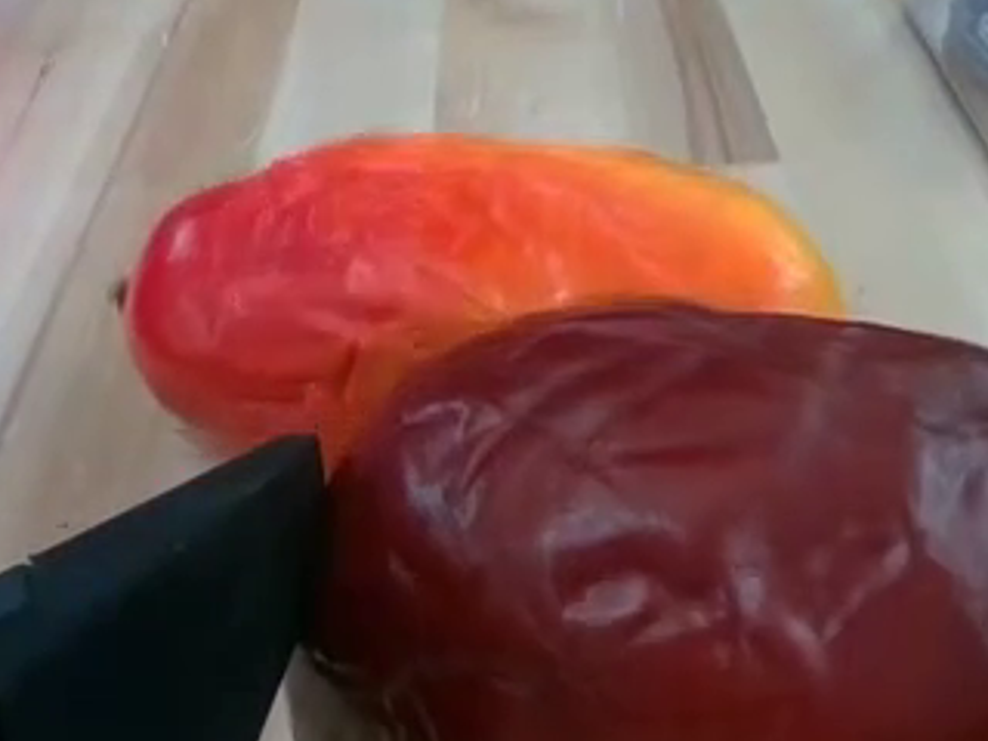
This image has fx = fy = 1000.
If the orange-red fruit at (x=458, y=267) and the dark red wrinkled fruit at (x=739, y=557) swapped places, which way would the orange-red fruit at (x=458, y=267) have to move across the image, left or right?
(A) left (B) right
B
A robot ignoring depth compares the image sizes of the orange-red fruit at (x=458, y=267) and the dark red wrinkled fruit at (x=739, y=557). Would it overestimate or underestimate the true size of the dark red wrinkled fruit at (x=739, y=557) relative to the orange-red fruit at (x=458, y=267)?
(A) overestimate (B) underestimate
A
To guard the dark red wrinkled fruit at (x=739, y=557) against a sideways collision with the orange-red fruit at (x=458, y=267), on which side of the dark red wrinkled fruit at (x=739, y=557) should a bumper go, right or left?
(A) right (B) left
B
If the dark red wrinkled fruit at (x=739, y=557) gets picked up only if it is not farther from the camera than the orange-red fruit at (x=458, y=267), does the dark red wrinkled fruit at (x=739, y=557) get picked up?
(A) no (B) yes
B
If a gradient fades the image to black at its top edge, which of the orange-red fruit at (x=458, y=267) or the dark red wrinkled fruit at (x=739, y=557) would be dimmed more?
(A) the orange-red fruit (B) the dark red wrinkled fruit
A
